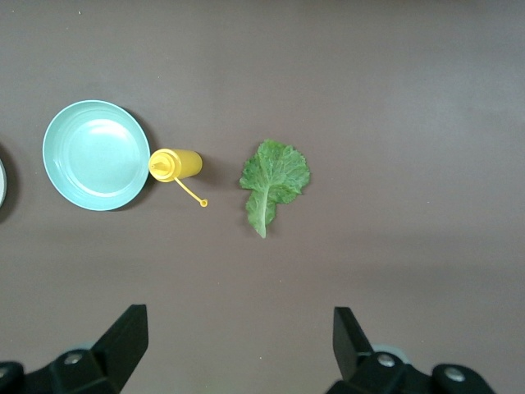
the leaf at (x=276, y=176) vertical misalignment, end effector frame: 52 mm up
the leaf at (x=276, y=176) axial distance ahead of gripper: 418 mm
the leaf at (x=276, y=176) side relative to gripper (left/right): right
